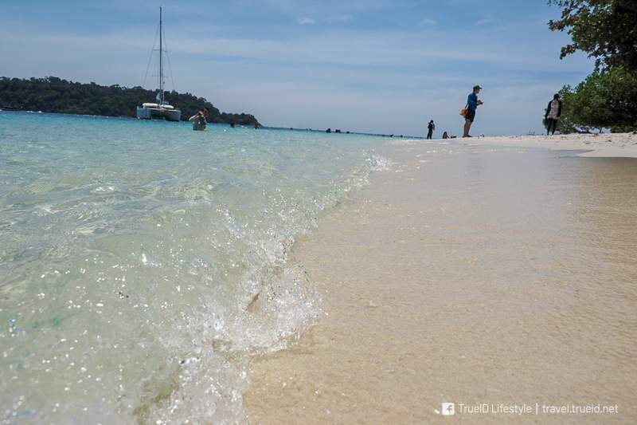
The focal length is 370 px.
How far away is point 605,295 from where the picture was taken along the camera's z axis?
155 centimetres

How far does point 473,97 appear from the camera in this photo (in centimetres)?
1422

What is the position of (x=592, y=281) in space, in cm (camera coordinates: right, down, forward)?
(123, 31, 168)

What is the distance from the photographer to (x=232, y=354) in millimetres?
1373

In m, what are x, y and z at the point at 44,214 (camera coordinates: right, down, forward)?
(-1.94, 0.02, 2.66)

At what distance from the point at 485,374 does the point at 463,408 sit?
0.56 ft

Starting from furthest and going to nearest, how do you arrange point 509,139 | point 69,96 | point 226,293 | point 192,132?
point 69,96 > point 192,132 > point 509,139 > point 226,293

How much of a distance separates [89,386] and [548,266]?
6.52 feet

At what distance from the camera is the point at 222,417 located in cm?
108

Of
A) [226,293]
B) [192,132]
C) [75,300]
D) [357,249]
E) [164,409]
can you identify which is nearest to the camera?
[164,409]

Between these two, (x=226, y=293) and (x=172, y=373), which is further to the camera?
(x=226, y=293)

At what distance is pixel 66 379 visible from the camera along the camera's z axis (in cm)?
102

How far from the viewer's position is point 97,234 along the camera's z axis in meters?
2.05

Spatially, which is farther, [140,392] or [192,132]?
[192,132]

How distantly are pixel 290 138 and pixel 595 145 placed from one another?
58.3ft

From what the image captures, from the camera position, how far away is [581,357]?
47.8 inches

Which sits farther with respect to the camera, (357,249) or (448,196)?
(448,196)

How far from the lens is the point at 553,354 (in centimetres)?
125

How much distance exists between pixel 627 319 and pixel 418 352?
2.57ft

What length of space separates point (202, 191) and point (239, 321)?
232 cm

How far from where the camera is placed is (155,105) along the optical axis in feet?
206

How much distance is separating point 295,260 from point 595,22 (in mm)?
8614

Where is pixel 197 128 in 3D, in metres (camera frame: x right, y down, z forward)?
(-7.54, -5.22, 23.42)
